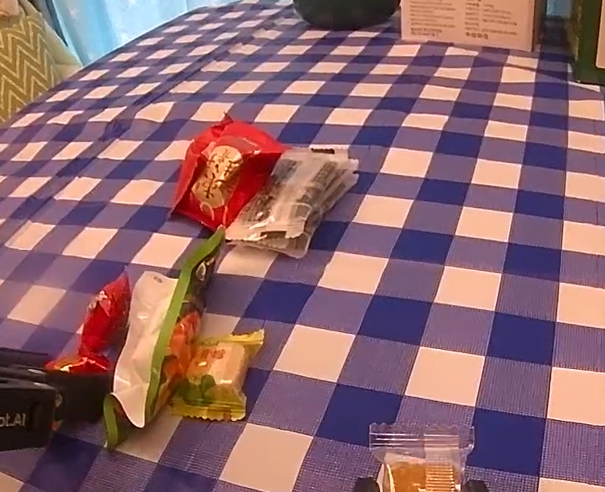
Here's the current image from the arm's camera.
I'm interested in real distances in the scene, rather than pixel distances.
the point at column 511, row 243 to the point at column 84, row 137 straight line - 14in
closer to camera (the point at column 541, row 263 vs the point at column 84, row 137) - the point at column 541, row 263
line length the point at column 293, row 364 to the point at column 460, row 124 - 9in
depth to the point at column 460, row 124 - 16in
